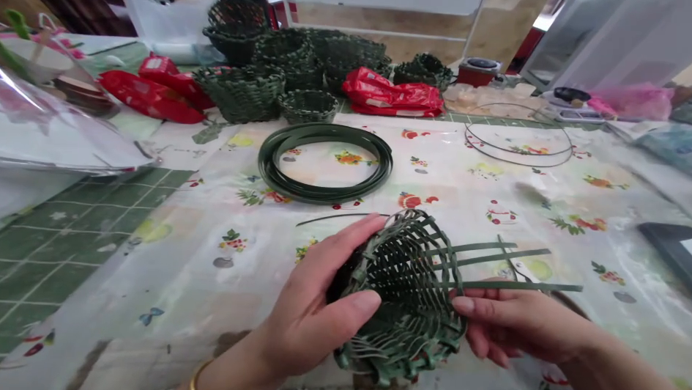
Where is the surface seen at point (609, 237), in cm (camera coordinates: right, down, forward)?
(41.1, 8.9, 30.6)

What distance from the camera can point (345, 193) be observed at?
0.37 m

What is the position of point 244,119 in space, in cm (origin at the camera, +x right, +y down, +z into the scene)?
(-21.3, -21.5, 52.5)

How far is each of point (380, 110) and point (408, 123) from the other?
0.08 meters

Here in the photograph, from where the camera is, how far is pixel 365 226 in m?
0.18

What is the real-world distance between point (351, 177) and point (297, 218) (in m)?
0.13

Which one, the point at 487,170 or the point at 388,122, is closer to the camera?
the point at 487,170

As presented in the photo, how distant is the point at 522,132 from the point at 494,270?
494 mm

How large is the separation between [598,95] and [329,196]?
951mm

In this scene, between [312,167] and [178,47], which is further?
[178,47]

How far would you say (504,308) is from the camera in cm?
16.7

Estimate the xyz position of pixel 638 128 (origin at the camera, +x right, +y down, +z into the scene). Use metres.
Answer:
(0.787, -0.240, 0.516)

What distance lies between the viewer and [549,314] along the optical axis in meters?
0.16

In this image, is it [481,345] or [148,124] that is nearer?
[481,345]

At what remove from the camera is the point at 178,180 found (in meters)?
0.41

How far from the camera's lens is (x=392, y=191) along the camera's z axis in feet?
1.26

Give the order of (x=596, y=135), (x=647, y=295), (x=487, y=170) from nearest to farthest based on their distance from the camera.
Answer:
(x=647, y=295), (x=487, y=170), (x=596, y=135)

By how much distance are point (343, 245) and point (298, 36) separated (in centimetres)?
73.5

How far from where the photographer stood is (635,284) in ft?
0.85

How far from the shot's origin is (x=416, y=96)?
21.99 inches

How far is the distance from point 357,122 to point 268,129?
201mm

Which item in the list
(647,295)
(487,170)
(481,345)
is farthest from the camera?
(487,170)

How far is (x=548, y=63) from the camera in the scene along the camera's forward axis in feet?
4.97
